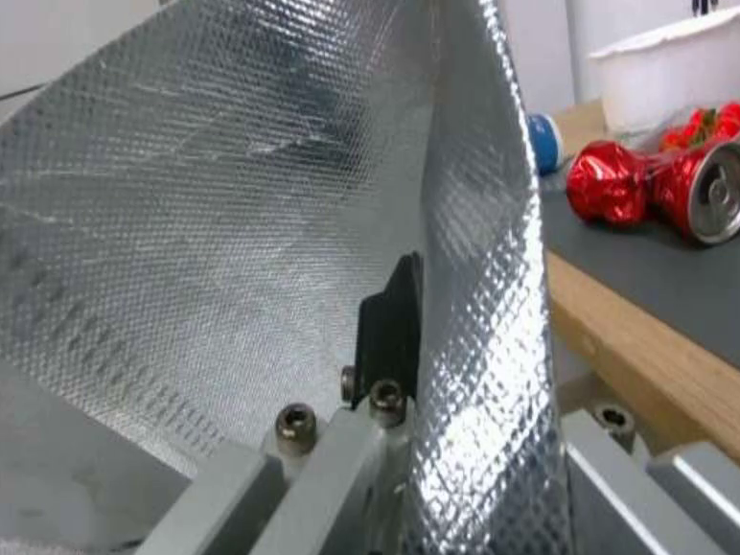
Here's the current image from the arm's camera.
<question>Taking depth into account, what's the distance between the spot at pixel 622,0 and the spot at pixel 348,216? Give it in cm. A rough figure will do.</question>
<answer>119</answer>
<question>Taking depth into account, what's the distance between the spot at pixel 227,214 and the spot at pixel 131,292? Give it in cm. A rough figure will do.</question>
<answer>4</answer>
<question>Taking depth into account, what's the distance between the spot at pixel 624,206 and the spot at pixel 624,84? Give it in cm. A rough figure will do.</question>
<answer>31</answer>
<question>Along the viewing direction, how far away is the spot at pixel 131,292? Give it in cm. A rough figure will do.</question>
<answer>16</answer>
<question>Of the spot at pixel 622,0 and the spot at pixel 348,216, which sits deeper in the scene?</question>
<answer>spot at pixel 622,0</answer>
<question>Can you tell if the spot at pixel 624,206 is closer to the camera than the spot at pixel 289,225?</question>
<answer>No.</answer>
